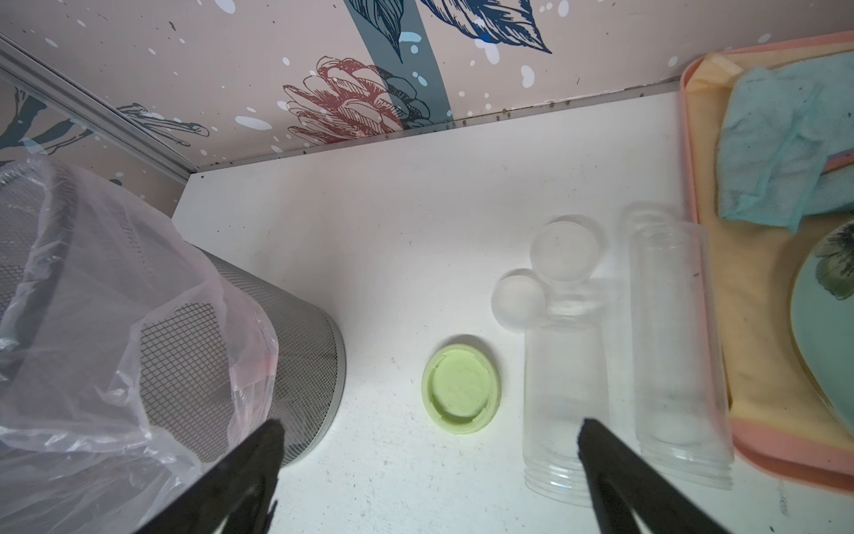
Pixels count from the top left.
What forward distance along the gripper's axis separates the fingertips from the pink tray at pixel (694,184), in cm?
23.6

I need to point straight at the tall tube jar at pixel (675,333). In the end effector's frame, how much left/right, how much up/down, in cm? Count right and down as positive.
[21.8, 8.2]

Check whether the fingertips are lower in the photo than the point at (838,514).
no

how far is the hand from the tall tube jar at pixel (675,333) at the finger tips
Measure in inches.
10.9

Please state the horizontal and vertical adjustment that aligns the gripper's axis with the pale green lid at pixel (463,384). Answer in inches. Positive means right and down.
[1.3, 6.0]

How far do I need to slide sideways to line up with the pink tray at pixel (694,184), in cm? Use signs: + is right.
25.9

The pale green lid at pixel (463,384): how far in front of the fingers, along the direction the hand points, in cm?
16.1

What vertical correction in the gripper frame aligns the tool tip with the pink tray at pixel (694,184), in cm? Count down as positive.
-2.2

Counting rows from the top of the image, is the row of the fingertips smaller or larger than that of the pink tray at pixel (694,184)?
larger

